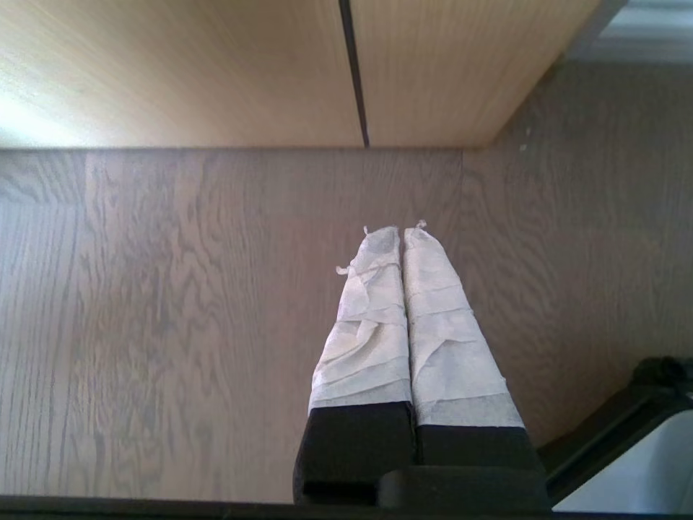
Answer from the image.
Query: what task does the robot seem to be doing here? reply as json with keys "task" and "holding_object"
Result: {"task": "unclear, the gripper is closed and pointing toward a light wood-grain cabinet-like piece", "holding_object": false}
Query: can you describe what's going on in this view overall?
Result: a gripper with two tape-wrapped fingers is pointing across a brownish wood-grain surface. ahead of it is a light wood-grain piece that looks like a cabinet, with a dark line running down its front. part of something with a black frame and a pale panel shows in the lower right corner.
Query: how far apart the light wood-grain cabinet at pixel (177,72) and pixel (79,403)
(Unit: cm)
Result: The direct distance between the light wood-grain cabinet at pixel (177,72) and pixel (79,403) works out to 49.6 centimetres.
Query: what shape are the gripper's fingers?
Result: they're long and tapered, getting narrower toward the tips.
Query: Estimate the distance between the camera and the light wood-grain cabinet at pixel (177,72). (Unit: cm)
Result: The distance from the camera to the light wood-grain cabinet at pixel (177,72) is 39.8 centimetres.
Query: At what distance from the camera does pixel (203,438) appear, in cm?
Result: Measured from the camera, pixel (203,438) is 63.2 centimetres away.
